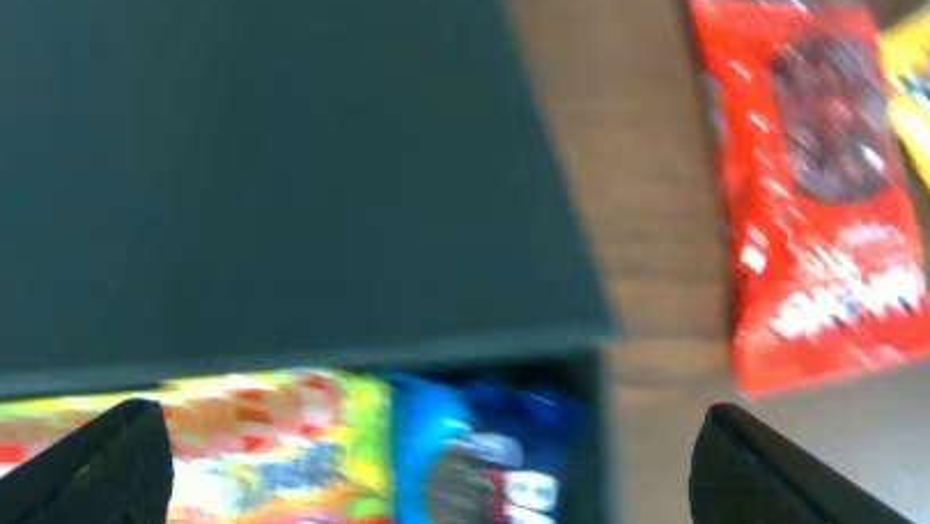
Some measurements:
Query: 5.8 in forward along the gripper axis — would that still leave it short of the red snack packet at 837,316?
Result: Yes.
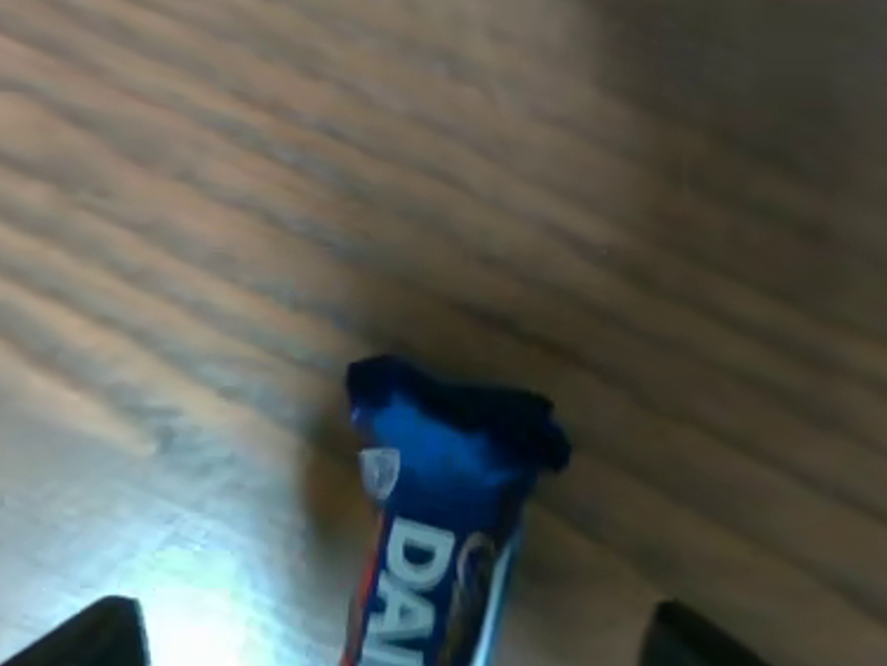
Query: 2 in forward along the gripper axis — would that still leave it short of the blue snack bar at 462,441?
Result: No.
